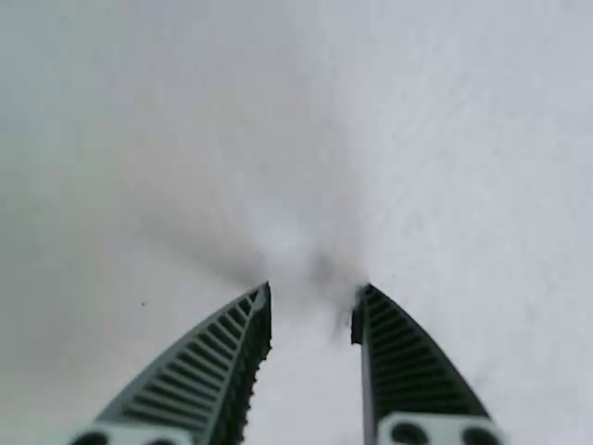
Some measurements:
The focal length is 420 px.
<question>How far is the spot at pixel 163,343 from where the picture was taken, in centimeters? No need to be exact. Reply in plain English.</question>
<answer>It's roughly 14 cm from the lens.</answer>
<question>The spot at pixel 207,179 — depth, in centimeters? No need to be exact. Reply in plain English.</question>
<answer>I'd say 12 cm.</answer>
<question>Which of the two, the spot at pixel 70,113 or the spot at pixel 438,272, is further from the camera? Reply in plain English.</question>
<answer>The farther one is the spot at pixel 438,272.</answer>
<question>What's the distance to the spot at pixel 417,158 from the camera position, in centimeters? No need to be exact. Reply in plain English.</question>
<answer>The spot at pixel 417,158 sits about 13 cm away.</answer>
